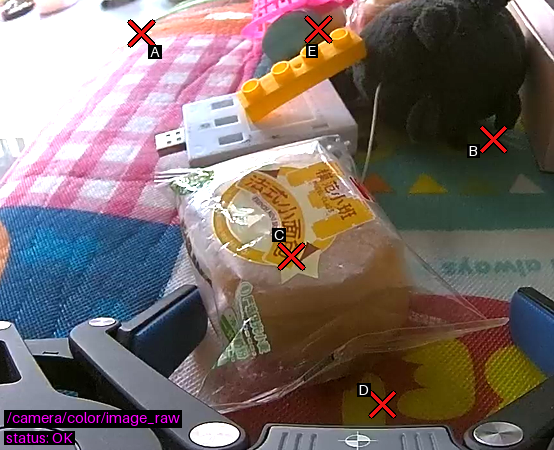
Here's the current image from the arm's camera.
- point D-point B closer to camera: Point D
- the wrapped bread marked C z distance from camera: 12.8 cm
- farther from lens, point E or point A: Point A
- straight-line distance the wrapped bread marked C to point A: 32.7 cm
